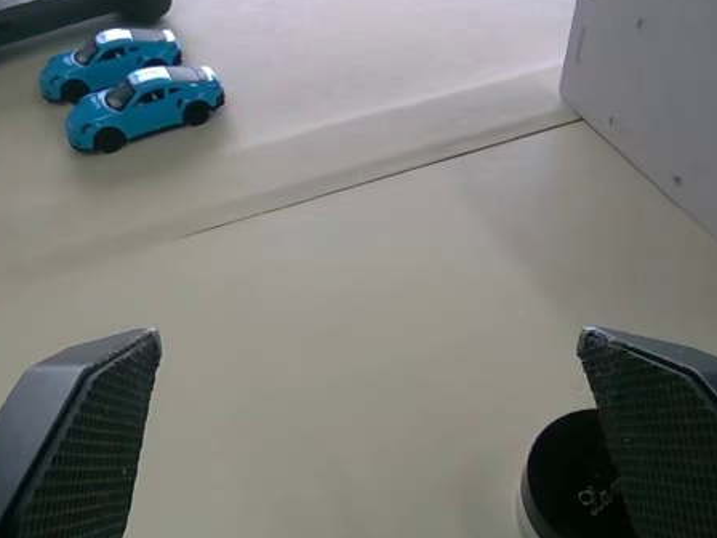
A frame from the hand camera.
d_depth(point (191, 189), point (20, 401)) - 0.276 m
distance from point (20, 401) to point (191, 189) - 0.287 m
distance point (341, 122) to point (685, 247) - 0.196 m
